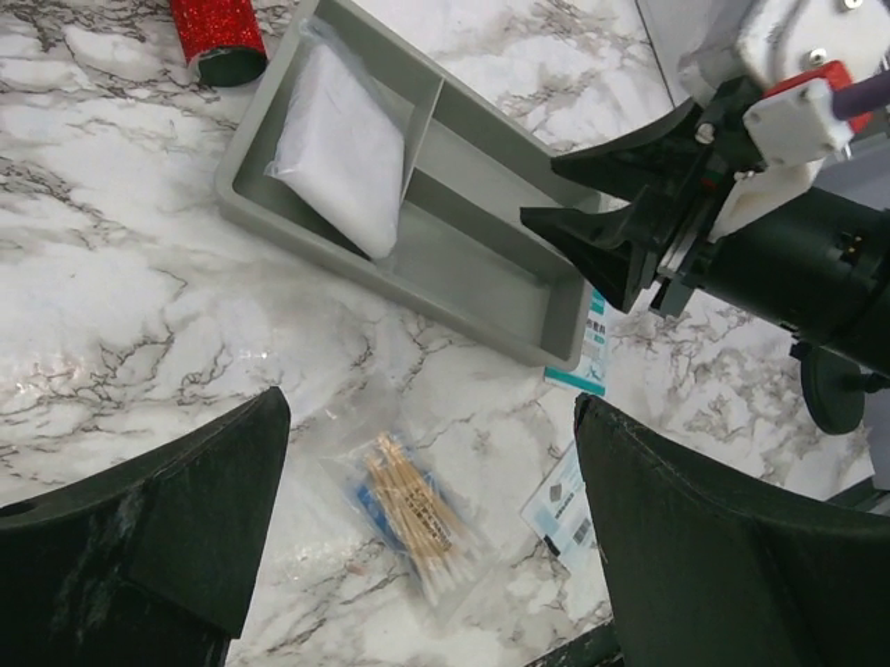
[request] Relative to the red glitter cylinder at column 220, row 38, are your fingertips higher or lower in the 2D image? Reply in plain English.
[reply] The fingertips are lower in the 2D image.
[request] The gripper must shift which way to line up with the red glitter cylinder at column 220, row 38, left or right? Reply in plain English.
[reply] Left, that's it.
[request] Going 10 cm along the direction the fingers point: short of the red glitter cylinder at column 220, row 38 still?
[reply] Yes.
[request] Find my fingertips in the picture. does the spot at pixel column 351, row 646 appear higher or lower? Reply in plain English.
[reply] In the picture, the spot at pixel column 351, row 646 appears lower than the fingertips.
